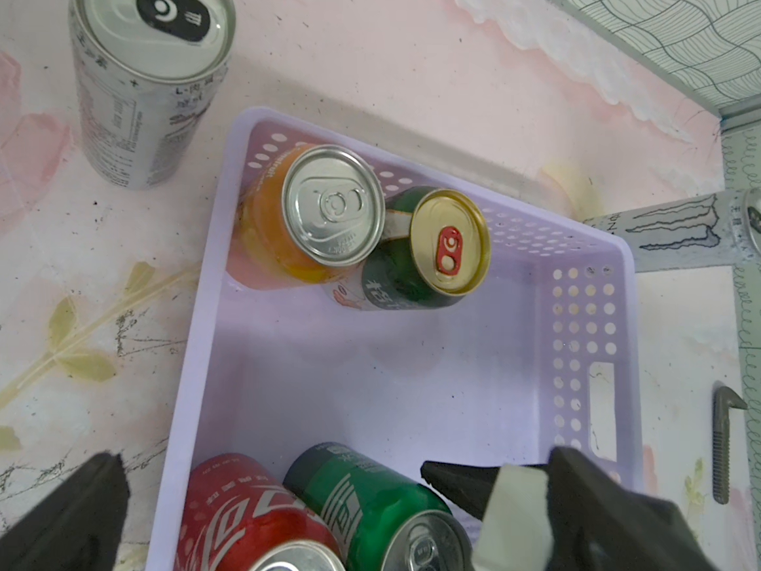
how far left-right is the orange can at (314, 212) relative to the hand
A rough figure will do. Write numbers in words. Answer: left one centimetre
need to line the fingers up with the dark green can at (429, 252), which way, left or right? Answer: right
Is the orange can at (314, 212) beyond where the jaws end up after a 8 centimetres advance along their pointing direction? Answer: yes
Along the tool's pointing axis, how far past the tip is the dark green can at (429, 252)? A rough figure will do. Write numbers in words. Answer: fourteen centimetres
